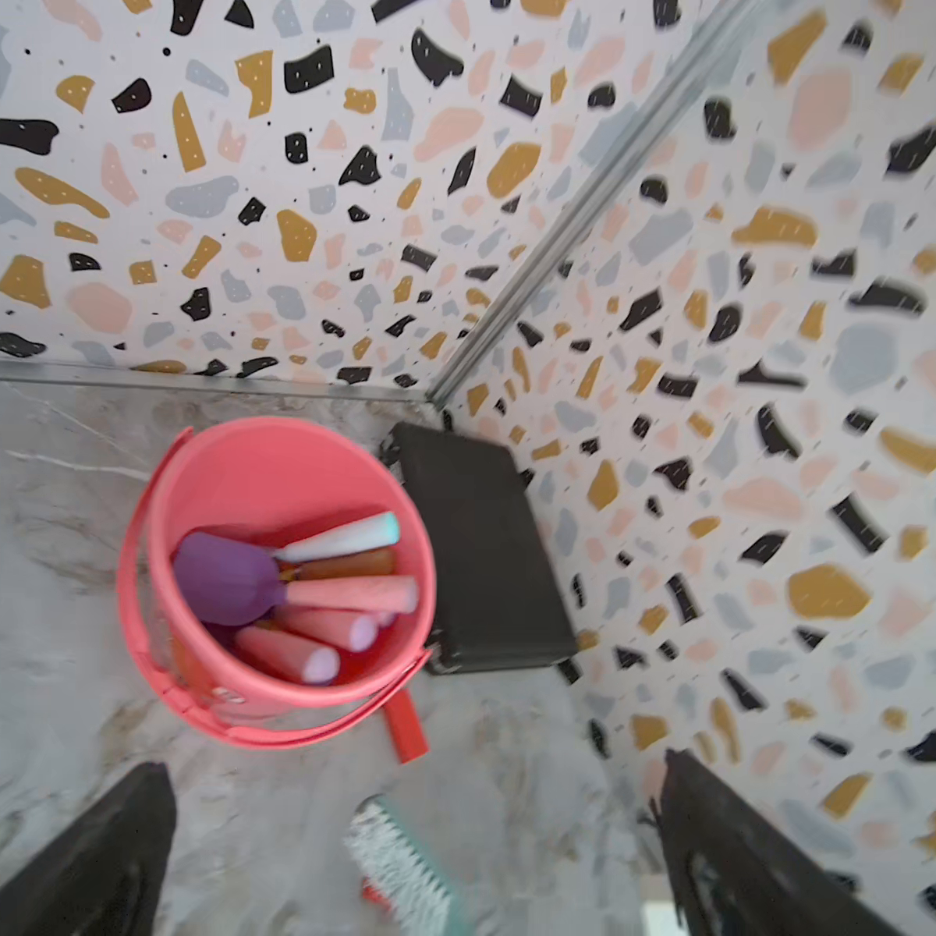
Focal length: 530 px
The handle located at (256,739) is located 31.9 cm from the end effector's fingertips.
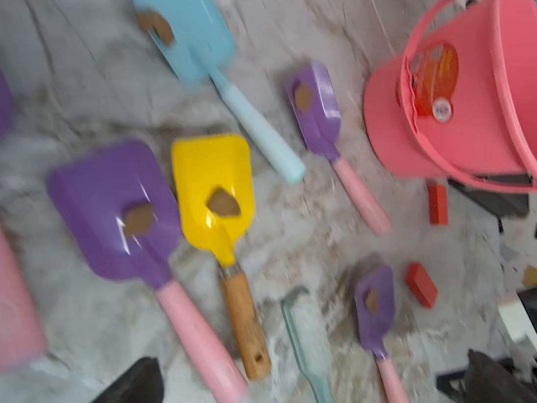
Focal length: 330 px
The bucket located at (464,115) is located 30.1 cm from the end effector's fingertips.
